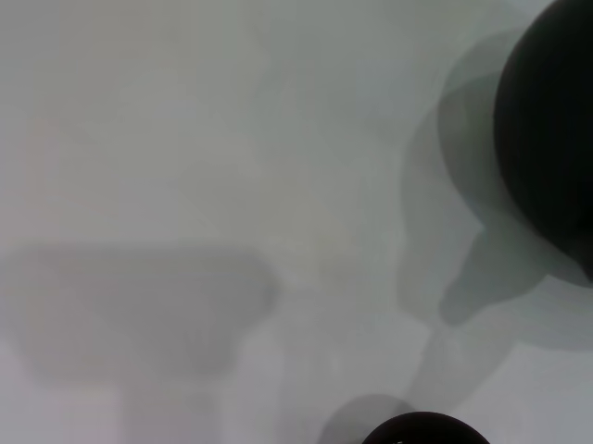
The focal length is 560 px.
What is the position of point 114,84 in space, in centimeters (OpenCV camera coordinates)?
(-7.5, -6.0, 24.3)

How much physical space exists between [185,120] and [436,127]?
11.3 centimetres

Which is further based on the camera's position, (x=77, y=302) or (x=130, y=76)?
(x=130, y=76)

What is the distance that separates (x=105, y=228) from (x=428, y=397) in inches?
5.49

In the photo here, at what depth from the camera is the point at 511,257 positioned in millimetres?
241

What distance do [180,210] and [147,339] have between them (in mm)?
52

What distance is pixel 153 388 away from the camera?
7.93 inches

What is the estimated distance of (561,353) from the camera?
22.9 centimetres

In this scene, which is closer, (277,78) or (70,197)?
(70,197)

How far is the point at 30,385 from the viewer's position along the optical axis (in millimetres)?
196

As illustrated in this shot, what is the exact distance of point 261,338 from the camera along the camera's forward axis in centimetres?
21.3

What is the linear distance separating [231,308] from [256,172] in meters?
0.059

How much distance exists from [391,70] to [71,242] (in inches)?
6.33

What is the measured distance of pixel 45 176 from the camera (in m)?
0.224

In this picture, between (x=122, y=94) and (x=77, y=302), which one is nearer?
(x=77, y=302)

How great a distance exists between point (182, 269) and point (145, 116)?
0.229 feet

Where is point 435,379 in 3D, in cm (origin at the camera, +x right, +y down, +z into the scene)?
(5.6, 6.0, 21.7)

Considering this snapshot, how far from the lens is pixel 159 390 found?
0.201 metres

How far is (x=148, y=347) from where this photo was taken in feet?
0.677

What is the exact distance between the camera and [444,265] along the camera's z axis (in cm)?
23.5

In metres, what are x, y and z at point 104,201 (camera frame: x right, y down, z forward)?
(-0.073, -0.009, 0.224)
